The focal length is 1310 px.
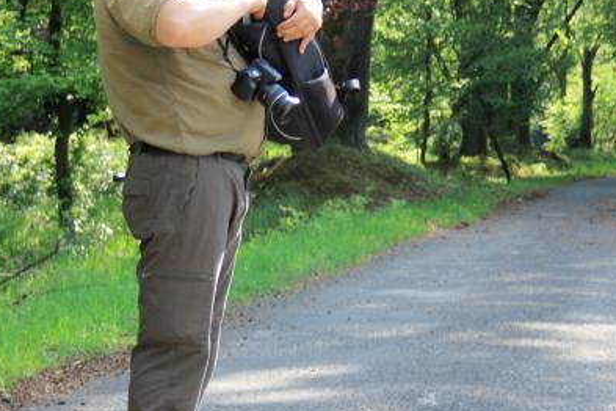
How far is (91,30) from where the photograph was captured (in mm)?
15979

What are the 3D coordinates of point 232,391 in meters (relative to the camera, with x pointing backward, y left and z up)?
(-7.20, 0.41, -1.01)

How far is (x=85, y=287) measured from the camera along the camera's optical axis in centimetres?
1118

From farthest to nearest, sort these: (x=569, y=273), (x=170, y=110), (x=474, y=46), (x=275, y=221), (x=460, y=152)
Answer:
(x=460, y=152), (x=474, y=46), (x=275, y=221), (x=569, y=273), (x=170, y=110)

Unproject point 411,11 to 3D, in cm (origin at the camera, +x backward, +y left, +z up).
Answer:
(-2898, -229, 429)

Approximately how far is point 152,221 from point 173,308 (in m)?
0.29

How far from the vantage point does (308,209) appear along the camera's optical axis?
771 inches

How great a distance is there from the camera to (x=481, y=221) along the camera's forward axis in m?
19.8

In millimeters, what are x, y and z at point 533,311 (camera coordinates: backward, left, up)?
(-10234, -1773, -833)

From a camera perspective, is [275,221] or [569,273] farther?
[275,221]

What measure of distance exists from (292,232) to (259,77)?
11.8 m

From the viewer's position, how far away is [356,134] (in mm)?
23558

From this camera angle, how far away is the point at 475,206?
21864 mm

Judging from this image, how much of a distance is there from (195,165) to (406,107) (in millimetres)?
26758

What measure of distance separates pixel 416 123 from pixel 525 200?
7.42 meters

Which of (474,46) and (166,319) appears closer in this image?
(166,319)

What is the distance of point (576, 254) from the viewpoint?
1483cm

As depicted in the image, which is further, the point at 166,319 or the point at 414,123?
the point at 414,123

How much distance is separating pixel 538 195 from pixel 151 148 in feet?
76.5

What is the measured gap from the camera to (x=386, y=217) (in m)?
18.2

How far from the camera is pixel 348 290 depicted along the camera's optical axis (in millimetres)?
11645

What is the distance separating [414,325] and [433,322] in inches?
7.4

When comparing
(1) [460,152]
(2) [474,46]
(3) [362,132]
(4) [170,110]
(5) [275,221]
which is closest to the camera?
(4) [170,110]
